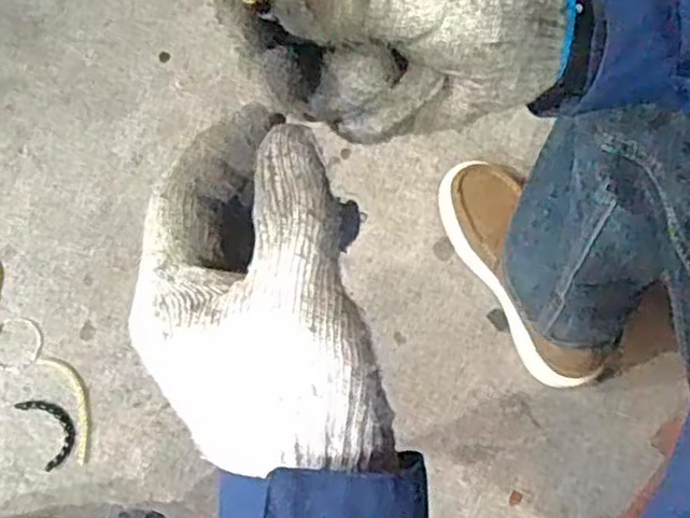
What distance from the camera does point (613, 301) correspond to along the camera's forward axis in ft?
2.234

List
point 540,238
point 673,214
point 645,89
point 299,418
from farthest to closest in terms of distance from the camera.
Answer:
point 540,238 → point 673,214 → point 645,89 → point 299,418

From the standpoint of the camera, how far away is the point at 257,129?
27.2 centimetres

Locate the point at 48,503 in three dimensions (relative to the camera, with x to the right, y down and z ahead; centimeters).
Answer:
(-31.0, 25.5, 78.9)

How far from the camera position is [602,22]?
0.301 m

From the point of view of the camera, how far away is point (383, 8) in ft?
0.868

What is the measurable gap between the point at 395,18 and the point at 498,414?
65.1 cm

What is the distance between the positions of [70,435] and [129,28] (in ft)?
1.723

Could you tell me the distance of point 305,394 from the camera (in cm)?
24.2

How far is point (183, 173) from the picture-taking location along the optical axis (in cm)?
27.1

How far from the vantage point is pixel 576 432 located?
2.768 feet

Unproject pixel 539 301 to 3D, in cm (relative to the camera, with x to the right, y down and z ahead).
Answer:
(19.2, 4.1, 75.0)

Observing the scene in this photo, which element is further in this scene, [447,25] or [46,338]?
[46,338]

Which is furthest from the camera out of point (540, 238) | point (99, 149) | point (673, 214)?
point (99, 149)

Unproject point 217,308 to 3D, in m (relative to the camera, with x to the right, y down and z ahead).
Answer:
(-0.043, 0.017, 0.254)

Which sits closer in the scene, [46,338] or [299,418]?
[299,418]

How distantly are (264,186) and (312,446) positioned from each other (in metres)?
0.090

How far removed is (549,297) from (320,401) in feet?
1.767

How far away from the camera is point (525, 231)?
0.701m

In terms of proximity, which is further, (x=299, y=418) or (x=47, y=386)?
(x=47, y=386)

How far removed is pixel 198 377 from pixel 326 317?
0.161 feet

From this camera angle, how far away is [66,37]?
37.99 inches

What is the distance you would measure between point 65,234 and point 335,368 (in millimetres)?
724
